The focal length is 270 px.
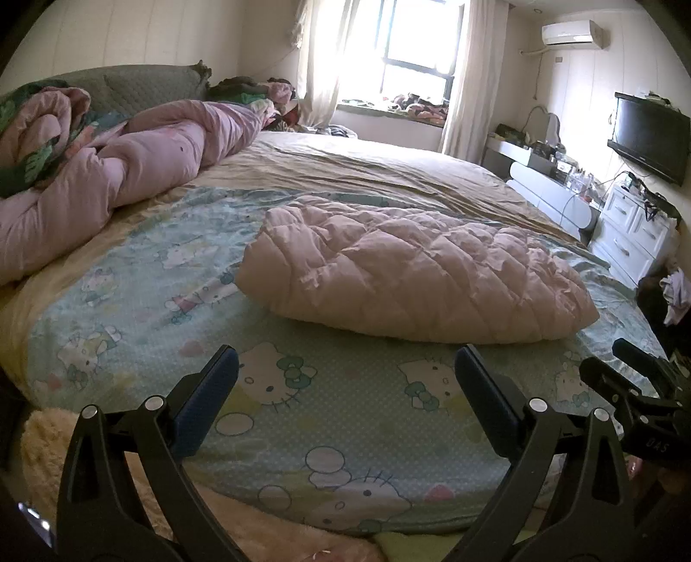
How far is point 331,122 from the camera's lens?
2.518 m

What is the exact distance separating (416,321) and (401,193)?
0.615 m

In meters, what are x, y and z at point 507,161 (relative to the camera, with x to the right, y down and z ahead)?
(1.760, -1.240, 2.299)

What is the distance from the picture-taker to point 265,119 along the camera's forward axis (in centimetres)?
170.5

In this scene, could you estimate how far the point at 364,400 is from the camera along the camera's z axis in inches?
9.97

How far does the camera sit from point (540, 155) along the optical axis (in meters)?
1.823

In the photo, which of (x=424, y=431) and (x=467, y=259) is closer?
(x=424, y=431)

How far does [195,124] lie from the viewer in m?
0.720

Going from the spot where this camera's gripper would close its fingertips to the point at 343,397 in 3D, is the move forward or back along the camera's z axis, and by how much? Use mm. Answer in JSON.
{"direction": "forward", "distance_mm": 124}

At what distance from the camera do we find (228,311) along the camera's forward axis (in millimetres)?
329

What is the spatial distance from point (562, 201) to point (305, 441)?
6.865ft

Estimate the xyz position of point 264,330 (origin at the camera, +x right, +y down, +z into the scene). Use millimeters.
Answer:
(-99, 66, 311)

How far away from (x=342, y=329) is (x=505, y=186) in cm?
137.7

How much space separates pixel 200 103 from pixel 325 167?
56.5 centimetres

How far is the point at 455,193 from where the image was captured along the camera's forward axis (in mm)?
870

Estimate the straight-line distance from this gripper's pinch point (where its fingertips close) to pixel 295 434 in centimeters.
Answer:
14.8

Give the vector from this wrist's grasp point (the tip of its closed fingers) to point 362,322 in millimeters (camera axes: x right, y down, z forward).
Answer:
(20, 15, 155)

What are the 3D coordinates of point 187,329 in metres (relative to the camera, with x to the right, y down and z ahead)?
(-0.200, 0.068, 0.291)

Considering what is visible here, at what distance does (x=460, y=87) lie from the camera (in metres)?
2.065

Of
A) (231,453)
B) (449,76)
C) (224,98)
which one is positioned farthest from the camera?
(449,76)

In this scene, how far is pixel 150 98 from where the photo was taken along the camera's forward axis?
3.147ft

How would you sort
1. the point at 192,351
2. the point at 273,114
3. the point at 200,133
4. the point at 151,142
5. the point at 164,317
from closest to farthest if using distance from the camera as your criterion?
the point at 192,351
the point at 164,317
the point at 151,142
the point at 200,133
the point at 273,114

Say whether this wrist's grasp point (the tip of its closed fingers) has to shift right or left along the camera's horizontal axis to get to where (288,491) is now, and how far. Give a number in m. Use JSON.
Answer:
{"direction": "left", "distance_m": 0.049}

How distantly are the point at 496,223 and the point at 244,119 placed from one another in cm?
110.7

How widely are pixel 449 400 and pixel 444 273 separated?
5.84 inches

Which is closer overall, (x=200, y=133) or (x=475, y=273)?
(x=475, y=273)

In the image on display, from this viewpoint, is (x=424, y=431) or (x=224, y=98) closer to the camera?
(x=424, y=431)
